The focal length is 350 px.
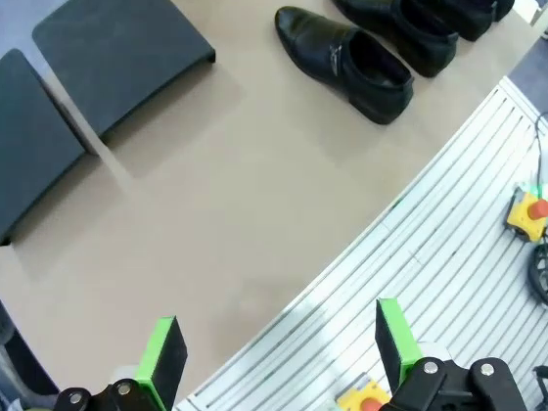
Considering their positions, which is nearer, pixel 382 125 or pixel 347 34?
pixel 347 34

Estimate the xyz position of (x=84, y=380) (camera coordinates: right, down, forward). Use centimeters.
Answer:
(-27.9, 25.4, 42.6)

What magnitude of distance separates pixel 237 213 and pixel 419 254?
1.140ft

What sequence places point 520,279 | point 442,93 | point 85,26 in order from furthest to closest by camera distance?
point 520,279 > point 442,93 > point 85,26

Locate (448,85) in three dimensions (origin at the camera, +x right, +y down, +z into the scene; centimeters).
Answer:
(28.6, -19.9, 51.4)

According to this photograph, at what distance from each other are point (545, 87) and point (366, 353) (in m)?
1.943

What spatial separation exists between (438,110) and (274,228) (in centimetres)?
31.8

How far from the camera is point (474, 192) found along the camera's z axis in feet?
2.048

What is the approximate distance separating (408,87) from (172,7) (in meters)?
0.342

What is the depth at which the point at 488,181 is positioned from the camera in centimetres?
62.9

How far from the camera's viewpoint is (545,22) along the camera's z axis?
55.9cm

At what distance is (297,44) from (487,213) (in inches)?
18.95

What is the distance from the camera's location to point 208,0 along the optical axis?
0.530 meters

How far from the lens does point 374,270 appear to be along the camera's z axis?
0.598 metres

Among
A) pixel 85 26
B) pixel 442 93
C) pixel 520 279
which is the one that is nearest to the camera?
pixel 85 26

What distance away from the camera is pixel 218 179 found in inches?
18.85

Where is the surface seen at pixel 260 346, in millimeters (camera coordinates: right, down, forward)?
(-23, 241, 575)

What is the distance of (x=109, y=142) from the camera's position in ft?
1.589

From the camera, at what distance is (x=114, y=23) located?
42.1 cm

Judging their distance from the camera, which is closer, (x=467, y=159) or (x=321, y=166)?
(x=321, y=166)

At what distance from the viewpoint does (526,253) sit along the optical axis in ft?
1.987

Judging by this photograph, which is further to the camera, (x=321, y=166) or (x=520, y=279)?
(x=520, y=279)

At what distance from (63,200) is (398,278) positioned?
570mm
